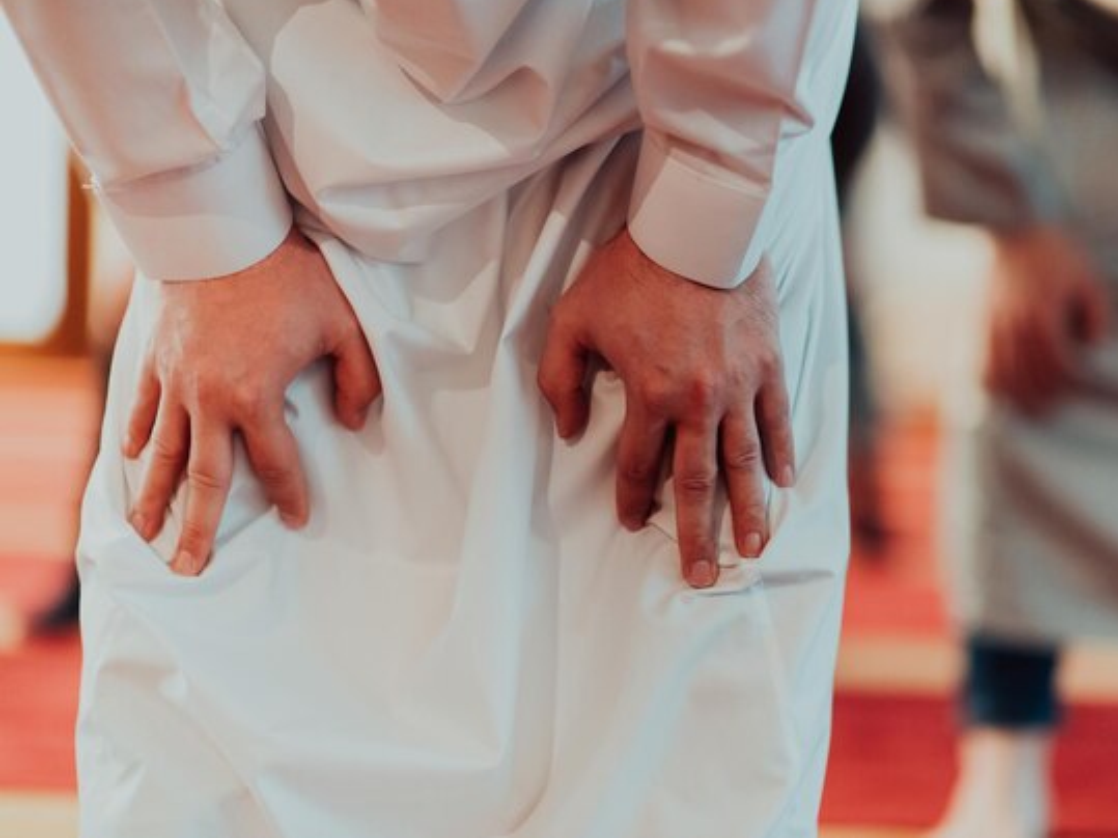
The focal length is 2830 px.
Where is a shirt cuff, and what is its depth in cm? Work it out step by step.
Location: (204, 214)
Endpoints: (123, 235), (285, 196)
Apparent size = √((285 − 123)² + (235 − 196)²) = 167 px
True size ≈ 9.5 cm
Distance = focal length × true size / apparent size = 2830 × 9.5 / 167 = 161.0 cm
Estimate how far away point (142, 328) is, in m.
1.68
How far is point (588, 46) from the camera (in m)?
1.63
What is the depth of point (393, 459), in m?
1.67
